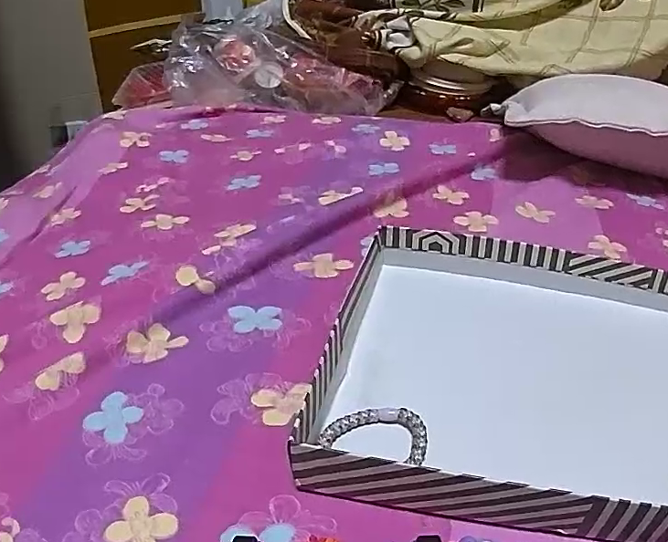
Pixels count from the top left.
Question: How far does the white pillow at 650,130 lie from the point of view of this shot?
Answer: 54 cm

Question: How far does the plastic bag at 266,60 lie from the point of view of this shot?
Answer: 99 cm

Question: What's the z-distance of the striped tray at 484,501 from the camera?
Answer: 24 cm

